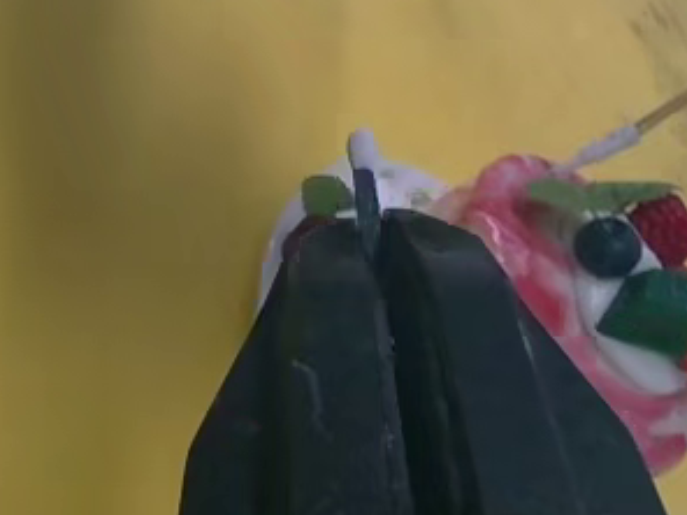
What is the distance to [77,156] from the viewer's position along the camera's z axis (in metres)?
0.218

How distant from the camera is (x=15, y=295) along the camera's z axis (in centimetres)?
19.4

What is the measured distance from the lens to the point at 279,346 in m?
0.074

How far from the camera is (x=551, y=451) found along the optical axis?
0.065 metres

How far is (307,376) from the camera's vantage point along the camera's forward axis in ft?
0.227

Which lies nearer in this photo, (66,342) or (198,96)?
(66,342)

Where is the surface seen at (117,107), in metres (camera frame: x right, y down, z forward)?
(-0.060, -0.040, 0.233)

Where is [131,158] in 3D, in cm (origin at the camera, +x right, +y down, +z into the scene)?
(-5.5, -2.6, 22.9)

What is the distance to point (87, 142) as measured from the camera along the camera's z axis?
22.2 cm

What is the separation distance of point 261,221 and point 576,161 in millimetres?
86

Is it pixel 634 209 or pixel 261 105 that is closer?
pixel 634 209

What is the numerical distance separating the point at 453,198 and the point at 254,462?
172 millimetres

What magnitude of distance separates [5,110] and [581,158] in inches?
5.63

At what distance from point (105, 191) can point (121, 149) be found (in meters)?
0.014

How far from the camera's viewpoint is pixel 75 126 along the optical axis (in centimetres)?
22.2

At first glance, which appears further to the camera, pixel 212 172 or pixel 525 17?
pixel 525 17

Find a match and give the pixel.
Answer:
(363,158)

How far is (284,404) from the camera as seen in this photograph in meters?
0.068
